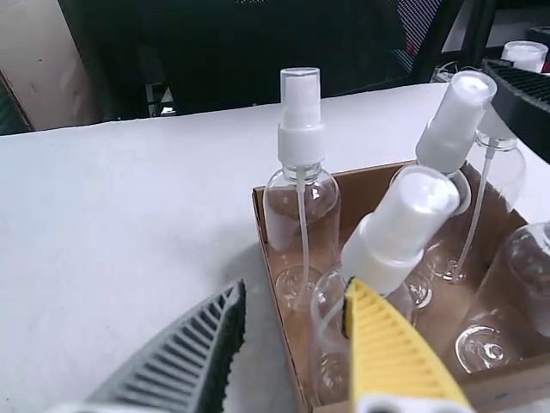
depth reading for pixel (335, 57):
61cm
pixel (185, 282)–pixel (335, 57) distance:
46cm
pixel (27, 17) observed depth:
106cm
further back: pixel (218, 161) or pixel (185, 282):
pixel (218, 161)
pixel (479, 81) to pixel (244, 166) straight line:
26cm
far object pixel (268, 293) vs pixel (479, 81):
pixel (268, 293)
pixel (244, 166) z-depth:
40cm
